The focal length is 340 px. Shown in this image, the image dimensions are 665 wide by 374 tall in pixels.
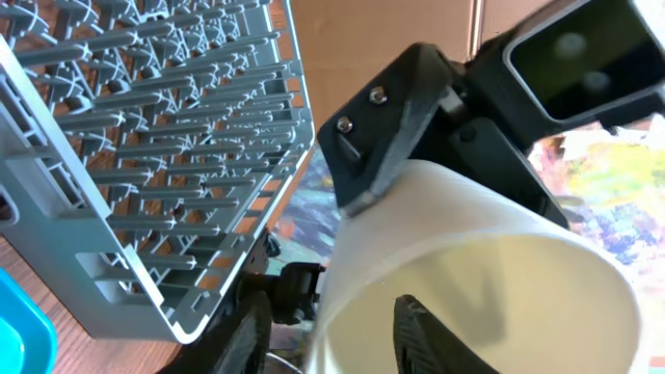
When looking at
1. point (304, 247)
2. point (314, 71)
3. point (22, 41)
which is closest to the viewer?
point (22, 41)

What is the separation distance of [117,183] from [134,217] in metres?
0.04

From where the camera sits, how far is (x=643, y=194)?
0.94 meters

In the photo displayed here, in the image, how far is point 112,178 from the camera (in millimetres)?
317

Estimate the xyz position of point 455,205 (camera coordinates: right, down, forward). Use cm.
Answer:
(3.0, 0.4, 8.4)

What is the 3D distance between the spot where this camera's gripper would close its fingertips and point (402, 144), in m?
0.06

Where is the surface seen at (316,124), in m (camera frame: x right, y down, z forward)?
(-0.047, -0.172, 0.916)

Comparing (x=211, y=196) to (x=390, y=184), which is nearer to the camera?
(x=390, y=184)

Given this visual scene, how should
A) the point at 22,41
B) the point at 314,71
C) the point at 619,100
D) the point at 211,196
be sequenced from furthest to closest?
the point at 314,71 > the point at 211,196 > the point at 22,41 > the point at 619,100

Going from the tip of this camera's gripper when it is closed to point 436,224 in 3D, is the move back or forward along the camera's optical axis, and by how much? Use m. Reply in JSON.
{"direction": "back", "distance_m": 0.017}

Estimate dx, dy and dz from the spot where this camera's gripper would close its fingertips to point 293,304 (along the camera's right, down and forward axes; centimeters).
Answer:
(-5.6, 13.2, 38.2)

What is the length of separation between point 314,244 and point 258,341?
1.20 m

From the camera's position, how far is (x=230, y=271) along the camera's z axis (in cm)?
40.5

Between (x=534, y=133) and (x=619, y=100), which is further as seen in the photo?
(x=534, y=133)

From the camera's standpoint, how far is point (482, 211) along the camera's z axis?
0.08 meters

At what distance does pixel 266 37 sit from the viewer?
20.52 inches

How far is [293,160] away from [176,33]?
0.28 metres

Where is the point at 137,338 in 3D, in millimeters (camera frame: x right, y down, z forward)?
(-190, 145, 323)

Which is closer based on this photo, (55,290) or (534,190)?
(534,190)

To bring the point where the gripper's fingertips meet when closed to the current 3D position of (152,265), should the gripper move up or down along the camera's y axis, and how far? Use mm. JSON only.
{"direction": "down", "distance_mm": 49}

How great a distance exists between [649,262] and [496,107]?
4.131ft

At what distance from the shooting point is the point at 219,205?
446 mm

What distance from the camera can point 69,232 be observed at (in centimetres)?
25.4

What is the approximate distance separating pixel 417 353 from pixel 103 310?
0.33m

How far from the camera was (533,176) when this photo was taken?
0.16m

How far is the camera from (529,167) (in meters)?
0.16
